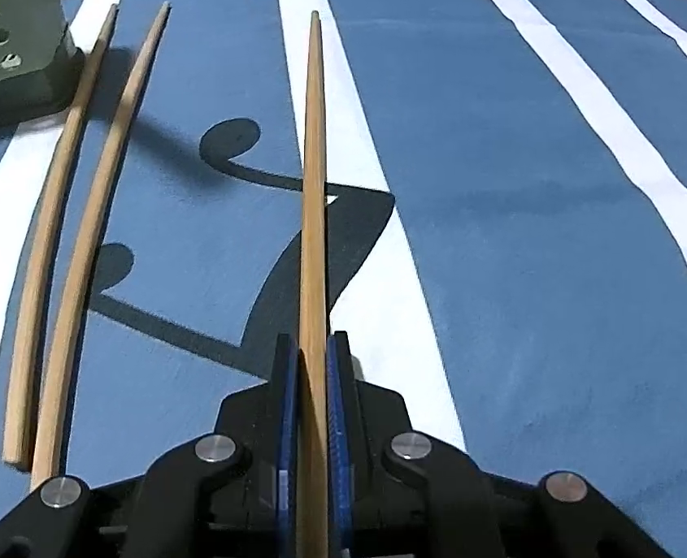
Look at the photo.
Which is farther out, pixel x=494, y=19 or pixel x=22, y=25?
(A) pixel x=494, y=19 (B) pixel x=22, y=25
A
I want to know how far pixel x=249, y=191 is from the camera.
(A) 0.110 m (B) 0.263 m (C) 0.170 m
C
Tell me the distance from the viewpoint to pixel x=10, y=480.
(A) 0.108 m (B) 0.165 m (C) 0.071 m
A
